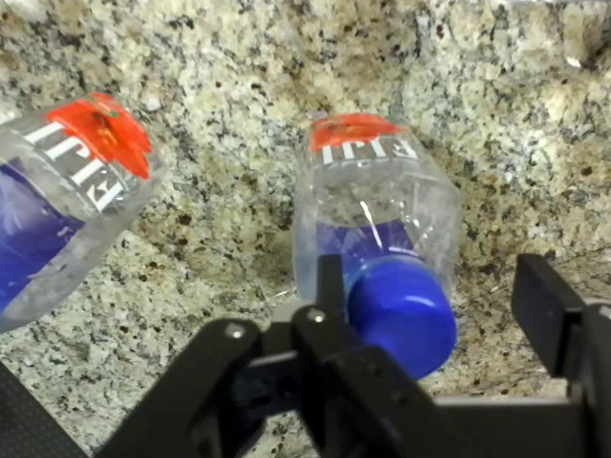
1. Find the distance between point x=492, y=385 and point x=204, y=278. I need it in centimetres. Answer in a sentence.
Point x=204, y=278 lies at a distance from point x=492, y=385 of about 18.4cm.
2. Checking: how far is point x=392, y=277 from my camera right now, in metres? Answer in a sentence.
Point x=392, y=277 lies at roughly 0.145m from the camera.
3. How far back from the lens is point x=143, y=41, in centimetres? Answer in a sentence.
Point x=143, y=41 sits 28.3cm from the camera.
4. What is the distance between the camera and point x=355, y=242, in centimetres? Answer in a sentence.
The camera sees point x=355, y=242 at a depth of 16.7cm.
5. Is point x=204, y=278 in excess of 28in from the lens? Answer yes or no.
No.
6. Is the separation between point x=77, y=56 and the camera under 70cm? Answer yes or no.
Yes.
